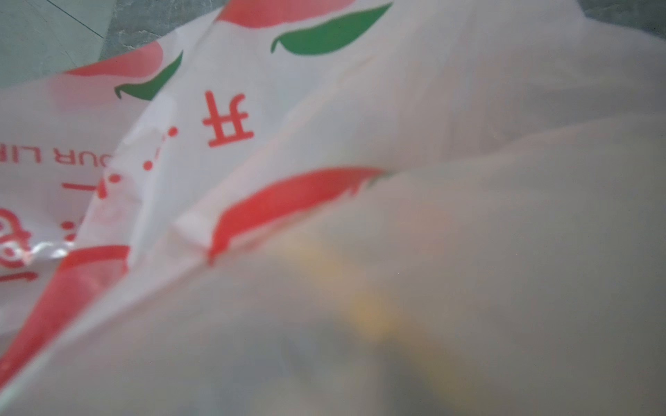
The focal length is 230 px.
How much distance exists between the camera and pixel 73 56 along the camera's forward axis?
359 millimetres

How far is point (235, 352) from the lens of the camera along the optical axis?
0.567ft

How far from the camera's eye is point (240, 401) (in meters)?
0.08

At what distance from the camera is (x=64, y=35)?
352 millimetres

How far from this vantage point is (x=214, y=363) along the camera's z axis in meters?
0.17

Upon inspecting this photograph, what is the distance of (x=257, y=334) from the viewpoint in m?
0.17

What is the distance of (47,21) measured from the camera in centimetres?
34.0

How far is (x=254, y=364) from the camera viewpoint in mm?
167
